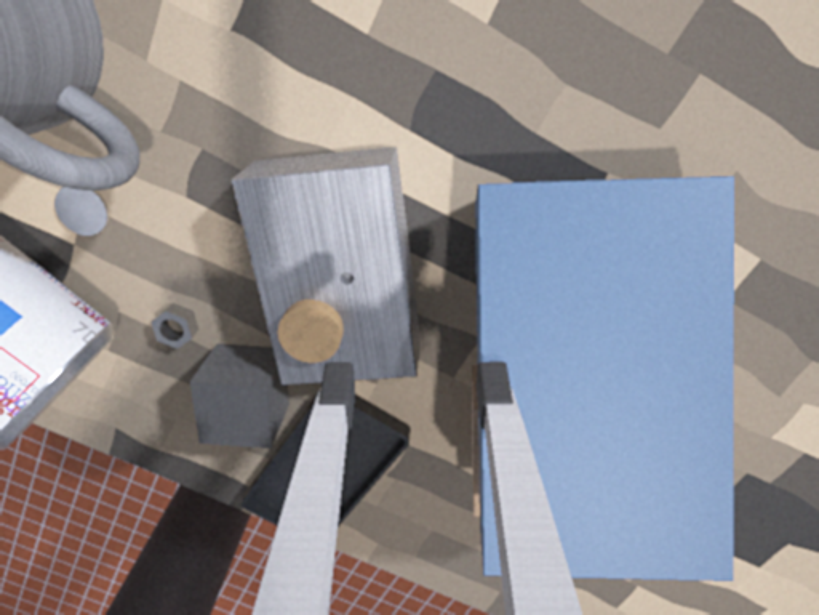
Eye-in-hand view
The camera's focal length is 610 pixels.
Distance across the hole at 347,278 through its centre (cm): 0.5
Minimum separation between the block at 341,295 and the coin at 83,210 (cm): 6.6
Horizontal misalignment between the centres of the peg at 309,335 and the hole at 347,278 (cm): 2.5
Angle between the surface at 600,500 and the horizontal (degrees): 24
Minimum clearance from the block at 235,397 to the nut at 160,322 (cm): 1.0
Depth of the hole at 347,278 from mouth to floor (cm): 0.6
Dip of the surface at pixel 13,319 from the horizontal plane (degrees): 64
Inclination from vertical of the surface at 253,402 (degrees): 90
